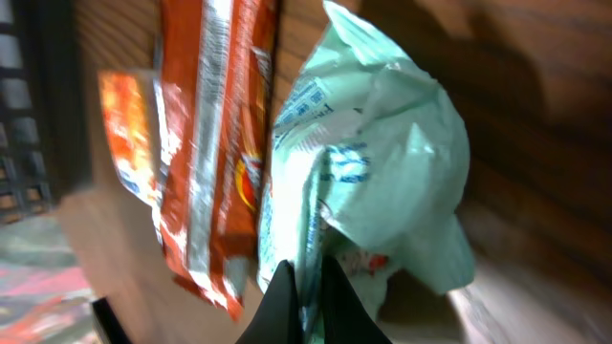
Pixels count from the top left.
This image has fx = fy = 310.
- farther item, the spot at (250, 301) vs the spot at (315, 90): The spot at (250, 301)
- farther item, the spot at (394, 280) vs the spot at (372, 84): The spot at (394, 280)
- measured depth of the spot at (513, 208): 0.078 m
- farther item, the spot at (257, 89) vs the spot at (14, 106): The spot at (14, 106)
- the spot at (394, 280) to the spot at (250, 301) straight line: 0.101 m
